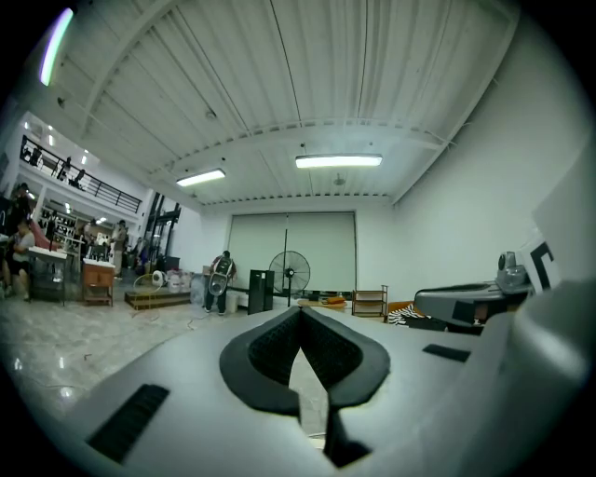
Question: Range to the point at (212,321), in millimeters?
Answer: ~2063 millimeters

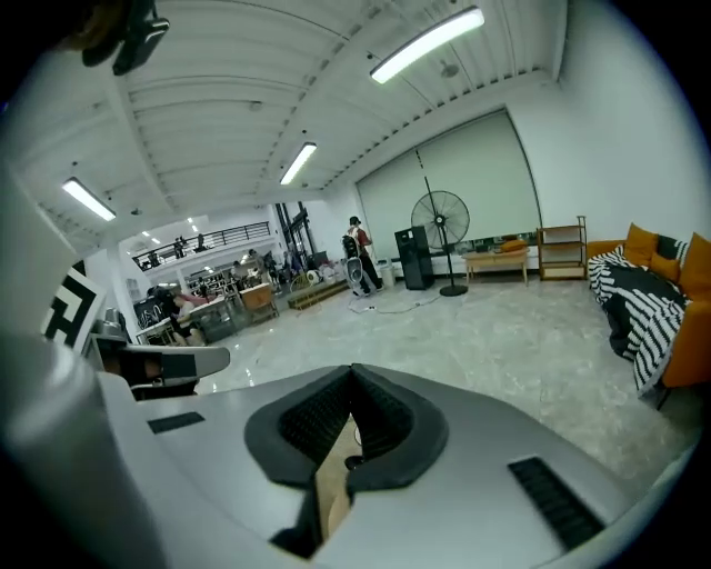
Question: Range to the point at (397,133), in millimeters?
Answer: ~2490 millimeters

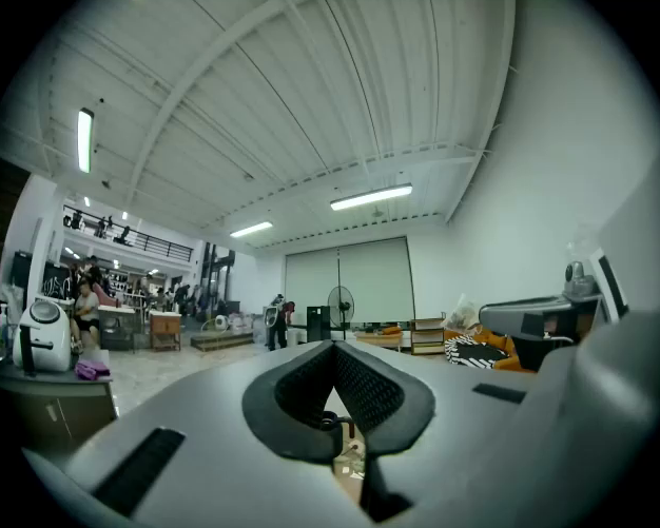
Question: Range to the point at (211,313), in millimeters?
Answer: ~4657 millimeters

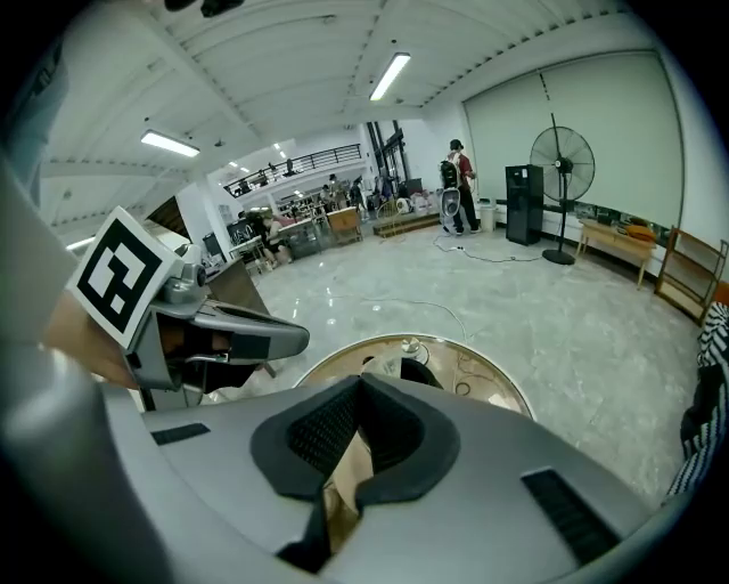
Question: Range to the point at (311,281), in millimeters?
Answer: ~2388 millimeters

